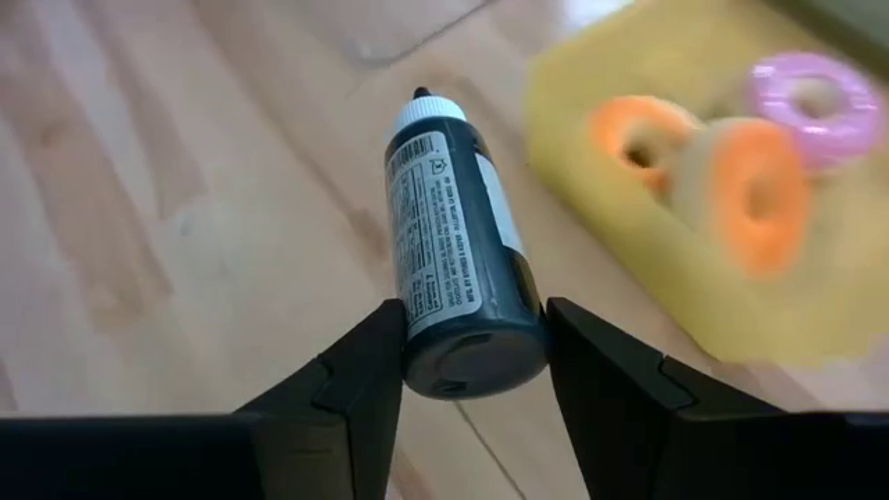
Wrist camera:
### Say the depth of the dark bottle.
0.104 m.

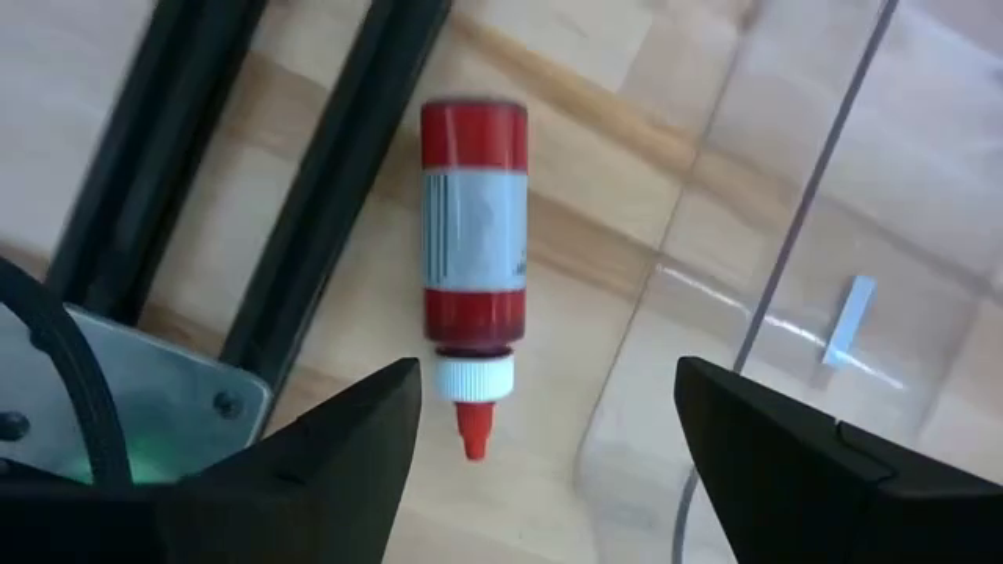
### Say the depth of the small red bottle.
0.156 m.

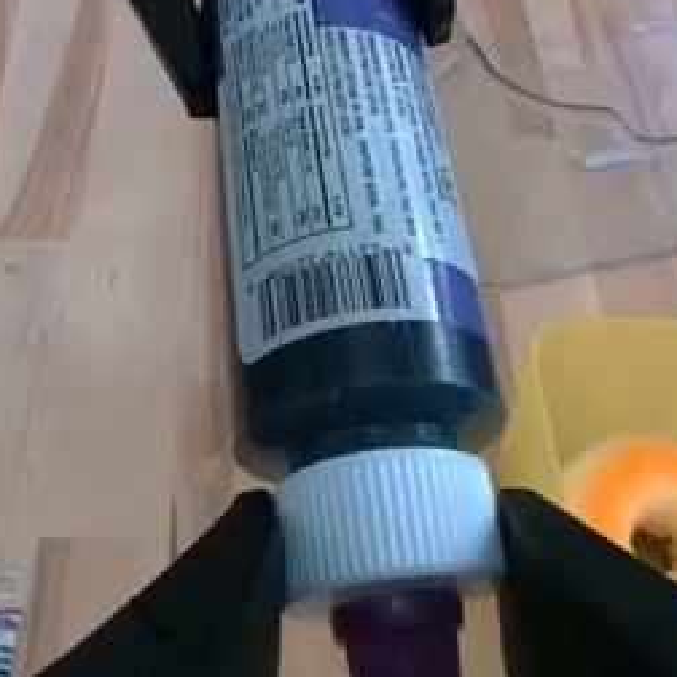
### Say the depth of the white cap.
0.091 m.

